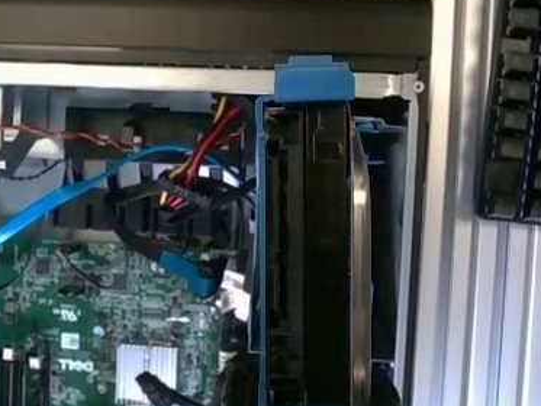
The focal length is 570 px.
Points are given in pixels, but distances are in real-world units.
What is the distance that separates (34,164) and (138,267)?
112 millimetres

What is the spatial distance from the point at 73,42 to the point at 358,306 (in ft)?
0.651

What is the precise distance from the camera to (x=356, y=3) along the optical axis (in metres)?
0.249

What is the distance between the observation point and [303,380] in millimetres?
119

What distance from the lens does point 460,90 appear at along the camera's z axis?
1.360ft

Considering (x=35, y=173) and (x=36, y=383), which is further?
(x=36, y=383)

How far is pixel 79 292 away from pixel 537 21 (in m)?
0.372

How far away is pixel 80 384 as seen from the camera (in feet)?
1.409

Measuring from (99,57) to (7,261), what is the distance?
0.234 meters

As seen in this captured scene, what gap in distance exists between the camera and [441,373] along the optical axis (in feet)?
1.425

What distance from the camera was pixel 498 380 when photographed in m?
0.433

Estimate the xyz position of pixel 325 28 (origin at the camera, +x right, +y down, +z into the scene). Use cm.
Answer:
(2.4, -7.7, 24.8)

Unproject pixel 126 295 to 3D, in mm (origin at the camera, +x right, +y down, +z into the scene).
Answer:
(-105, 67, 421)

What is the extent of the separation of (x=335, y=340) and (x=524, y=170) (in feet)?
1.037

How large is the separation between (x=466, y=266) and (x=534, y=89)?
135 mm

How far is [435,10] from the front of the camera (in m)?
0.410

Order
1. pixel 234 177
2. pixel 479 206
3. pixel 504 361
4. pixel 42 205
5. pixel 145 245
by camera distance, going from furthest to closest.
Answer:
pixel 504 361
pixel 479 206
pixel 234 177
pixel 42 205
pixel 145 245

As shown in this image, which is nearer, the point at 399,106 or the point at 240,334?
the point at 399,106

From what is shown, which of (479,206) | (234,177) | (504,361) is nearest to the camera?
(234,177)

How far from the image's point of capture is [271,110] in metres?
0.124

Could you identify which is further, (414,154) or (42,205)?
(42,205)

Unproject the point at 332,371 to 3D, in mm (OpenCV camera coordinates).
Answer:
(13, 34, 119)

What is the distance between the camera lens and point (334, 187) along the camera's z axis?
12.0cm
